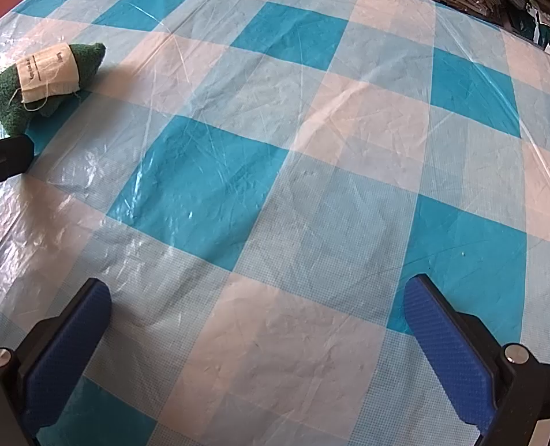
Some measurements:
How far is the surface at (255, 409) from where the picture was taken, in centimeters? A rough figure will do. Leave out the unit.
10
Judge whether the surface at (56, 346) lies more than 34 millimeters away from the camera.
Yes
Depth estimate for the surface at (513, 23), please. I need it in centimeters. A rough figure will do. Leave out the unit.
87
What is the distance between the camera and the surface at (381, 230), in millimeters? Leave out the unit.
126
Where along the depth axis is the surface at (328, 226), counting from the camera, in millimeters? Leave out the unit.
126
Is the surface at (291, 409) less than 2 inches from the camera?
No
